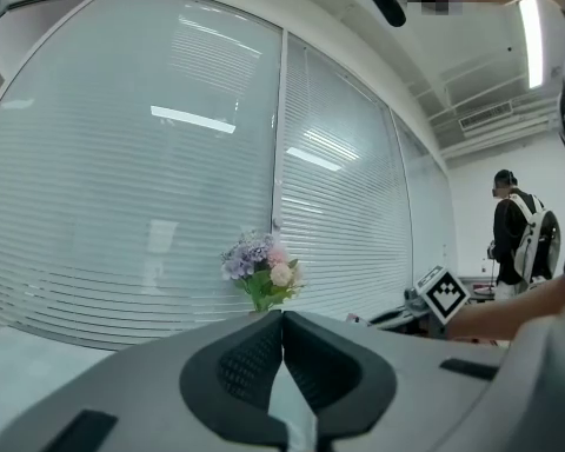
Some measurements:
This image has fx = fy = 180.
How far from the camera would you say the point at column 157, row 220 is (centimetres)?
39.5 cm
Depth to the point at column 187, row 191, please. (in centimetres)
44.3 cm
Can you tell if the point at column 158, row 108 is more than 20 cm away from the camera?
Yep
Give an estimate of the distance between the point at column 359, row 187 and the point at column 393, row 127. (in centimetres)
94.3 cm
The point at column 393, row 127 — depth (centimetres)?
124.5 cm
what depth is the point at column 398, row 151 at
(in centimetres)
120.5 cm
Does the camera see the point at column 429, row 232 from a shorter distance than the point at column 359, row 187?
Nope
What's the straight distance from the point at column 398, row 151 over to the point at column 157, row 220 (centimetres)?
159.4 cm
